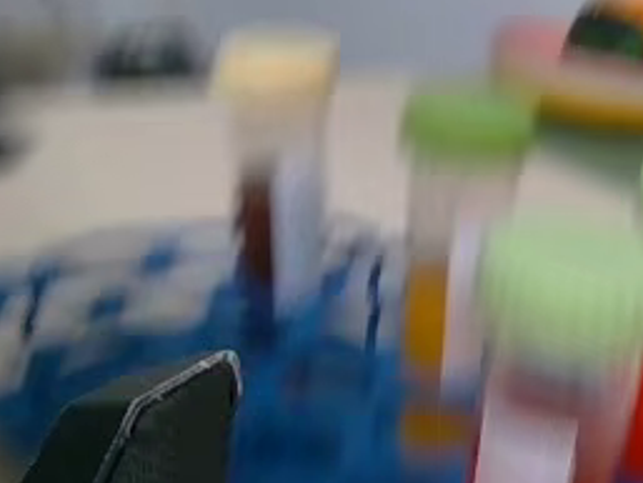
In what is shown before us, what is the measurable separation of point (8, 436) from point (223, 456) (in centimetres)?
18.8

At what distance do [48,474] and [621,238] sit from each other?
0.385ft

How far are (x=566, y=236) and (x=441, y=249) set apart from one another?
0.083 metres

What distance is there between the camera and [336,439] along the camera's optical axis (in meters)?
0.238

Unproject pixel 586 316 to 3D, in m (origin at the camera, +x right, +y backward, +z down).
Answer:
(0.040, -0.147, 0.011)

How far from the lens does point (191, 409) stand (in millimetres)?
92

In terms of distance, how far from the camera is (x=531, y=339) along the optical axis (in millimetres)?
147

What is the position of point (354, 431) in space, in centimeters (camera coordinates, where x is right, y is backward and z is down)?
(0.8, -24.1, 4.7)

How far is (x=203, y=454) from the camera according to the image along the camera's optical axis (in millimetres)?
94

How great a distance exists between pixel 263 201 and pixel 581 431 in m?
0.158

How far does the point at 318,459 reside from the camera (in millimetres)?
231

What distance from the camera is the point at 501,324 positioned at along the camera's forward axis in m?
0.149

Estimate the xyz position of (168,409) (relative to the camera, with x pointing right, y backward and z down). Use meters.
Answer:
(-0.013, -0.086, 0.014)

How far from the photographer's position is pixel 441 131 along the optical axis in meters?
0.231

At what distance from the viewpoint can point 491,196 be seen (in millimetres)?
244

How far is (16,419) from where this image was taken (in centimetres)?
26.9
